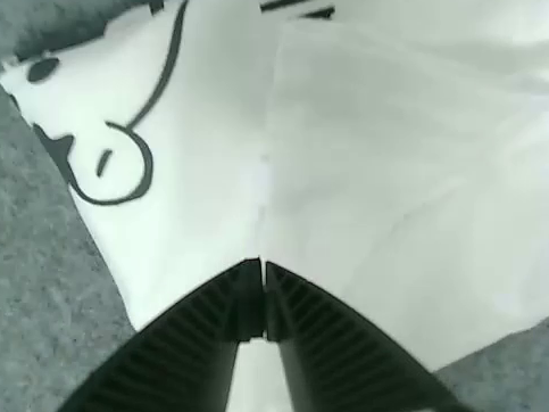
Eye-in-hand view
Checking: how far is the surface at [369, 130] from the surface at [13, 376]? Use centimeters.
17.2 cm
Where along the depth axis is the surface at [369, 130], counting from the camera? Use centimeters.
17.4 cm
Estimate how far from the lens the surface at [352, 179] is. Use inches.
7.1 in
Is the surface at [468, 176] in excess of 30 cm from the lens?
no
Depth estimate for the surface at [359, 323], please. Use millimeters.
105 mm
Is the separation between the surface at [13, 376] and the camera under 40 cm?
yes
